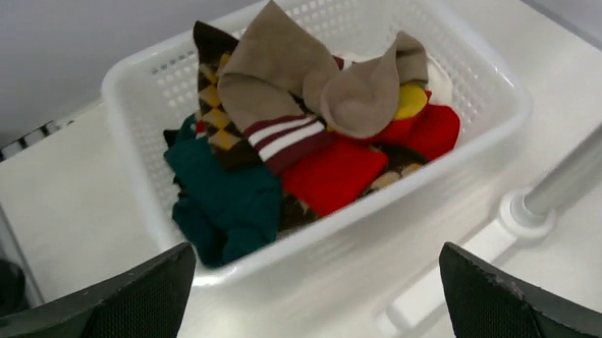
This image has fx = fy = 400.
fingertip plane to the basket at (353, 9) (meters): 0.390
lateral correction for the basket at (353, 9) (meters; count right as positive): +0.038
